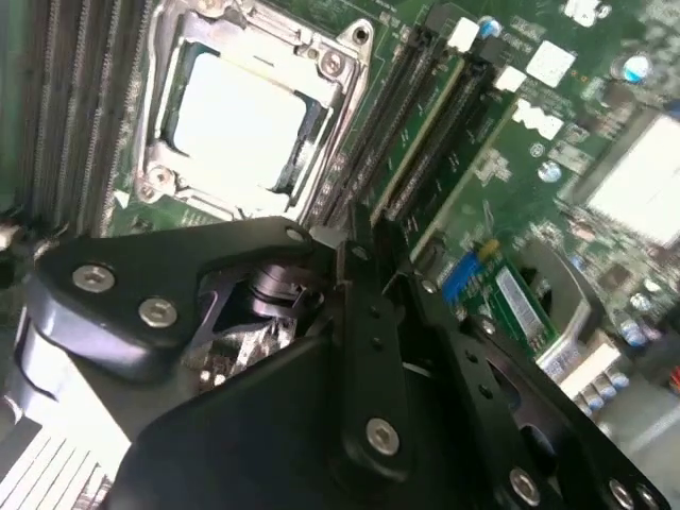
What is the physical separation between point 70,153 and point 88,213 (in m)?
0.027

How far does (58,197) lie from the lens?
18.4 cm

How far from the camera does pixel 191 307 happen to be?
7.7 centimetres

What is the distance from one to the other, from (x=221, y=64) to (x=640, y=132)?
156 millimetres

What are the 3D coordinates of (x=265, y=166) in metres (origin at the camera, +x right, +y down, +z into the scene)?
(-0.029, -0.034, 0.168)

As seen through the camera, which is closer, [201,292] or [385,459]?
[385,459]

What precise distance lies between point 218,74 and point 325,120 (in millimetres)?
42

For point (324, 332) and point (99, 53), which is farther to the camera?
point (99, 53)

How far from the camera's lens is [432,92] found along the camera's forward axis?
0.156 m

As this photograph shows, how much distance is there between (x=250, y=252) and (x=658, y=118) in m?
0.154

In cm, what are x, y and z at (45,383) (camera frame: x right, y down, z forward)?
(-5.3, 2.4, 7.6)

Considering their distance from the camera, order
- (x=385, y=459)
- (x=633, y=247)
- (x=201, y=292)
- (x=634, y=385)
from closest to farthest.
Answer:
(x=385, y=459) → (x=201, y=292) → (x=633, y=247) → (x=634, y=385)

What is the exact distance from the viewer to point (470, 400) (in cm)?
8.1

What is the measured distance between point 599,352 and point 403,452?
18.1 centimetres

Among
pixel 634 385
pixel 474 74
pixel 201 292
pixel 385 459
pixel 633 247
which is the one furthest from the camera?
pixel 634 385

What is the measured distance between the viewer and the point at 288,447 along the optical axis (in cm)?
6.4

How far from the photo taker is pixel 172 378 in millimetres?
74

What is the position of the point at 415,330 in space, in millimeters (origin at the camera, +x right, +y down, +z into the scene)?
(20, 21, 110)

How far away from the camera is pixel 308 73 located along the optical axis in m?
0.152

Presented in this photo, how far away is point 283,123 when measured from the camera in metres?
0.159

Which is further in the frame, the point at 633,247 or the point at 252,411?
the point at 633,247

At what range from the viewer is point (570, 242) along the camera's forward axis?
18.7 centimetres

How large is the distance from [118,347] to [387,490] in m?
0.047
